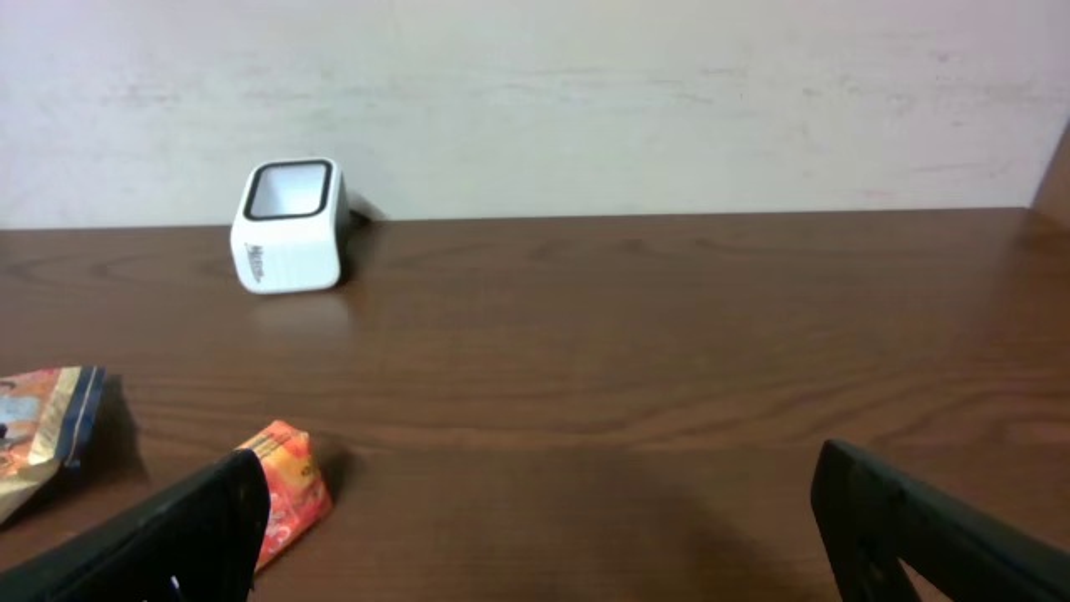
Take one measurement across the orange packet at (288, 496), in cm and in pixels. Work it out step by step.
True size ≈ 5.8 cm
Edge pixels: (278, 420), (294, 539)
Size in pixels = √((294 - 278)² + (539 - 420)²) = 120 px
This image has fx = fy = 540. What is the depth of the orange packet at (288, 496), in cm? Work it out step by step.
Distance from the camera = focal length · true size / size in pixels = 540 · 5.8 / 120 = 26.1 cm
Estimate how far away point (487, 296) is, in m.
0.462
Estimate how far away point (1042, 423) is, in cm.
32.0
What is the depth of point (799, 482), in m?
0.289
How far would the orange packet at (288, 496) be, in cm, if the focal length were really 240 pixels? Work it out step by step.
Distance from the camera = focal length · true size / size in pixels = 240 · 5.8 / 120 = 11.6 cm
